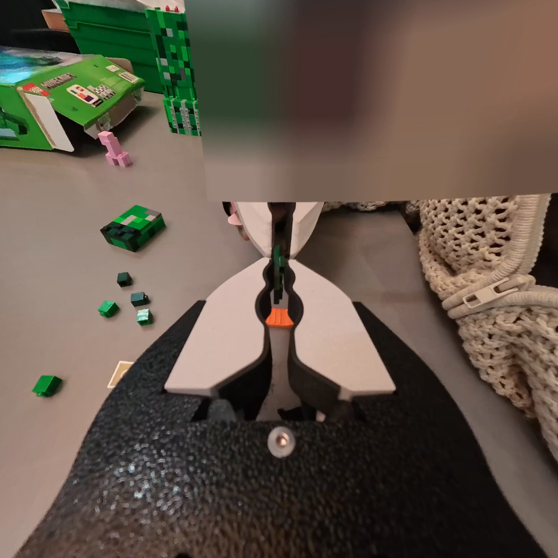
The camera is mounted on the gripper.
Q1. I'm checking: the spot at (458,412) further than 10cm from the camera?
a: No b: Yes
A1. a

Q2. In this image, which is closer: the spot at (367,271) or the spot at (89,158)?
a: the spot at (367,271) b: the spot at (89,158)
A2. a

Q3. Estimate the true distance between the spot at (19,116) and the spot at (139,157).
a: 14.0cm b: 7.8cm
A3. a

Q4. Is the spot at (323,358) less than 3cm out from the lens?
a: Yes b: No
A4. b

